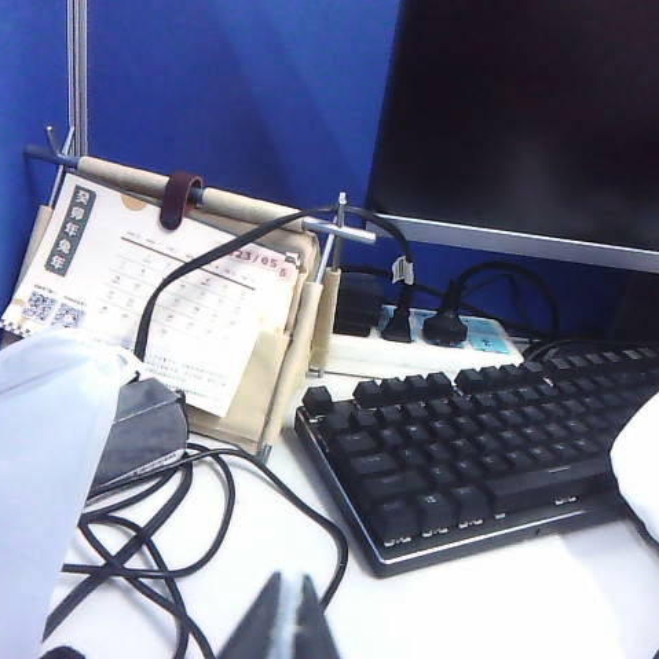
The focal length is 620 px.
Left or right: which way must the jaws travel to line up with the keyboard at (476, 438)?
The answer is right.
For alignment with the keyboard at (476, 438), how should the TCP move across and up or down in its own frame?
The gripper should go 8.6 centimetres to the right and 17.3 centimetres down.
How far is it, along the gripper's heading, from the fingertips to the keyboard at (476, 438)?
Around 25.1 centimetres to go.
